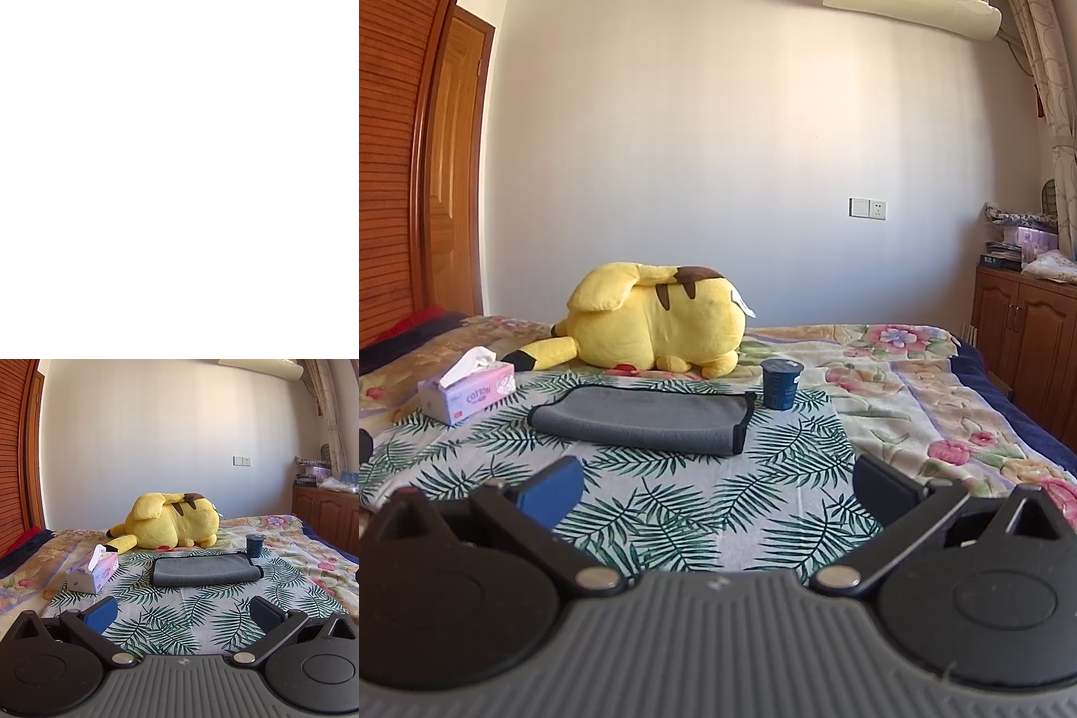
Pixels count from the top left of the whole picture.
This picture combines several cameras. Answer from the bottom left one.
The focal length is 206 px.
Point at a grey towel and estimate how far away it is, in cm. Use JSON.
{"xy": [205, 570], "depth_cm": 54.0}
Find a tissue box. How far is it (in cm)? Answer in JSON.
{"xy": [93, 573], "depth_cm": 43.5}
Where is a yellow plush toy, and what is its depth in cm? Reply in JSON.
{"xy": [172, 524], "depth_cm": 78.2}
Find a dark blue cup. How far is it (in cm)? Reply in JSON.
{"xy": [254, 546], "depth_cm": 63.4}
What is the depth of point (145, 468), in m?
1.612
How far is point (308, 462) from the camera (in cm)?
151.3
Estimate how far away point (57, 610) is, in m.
0.371
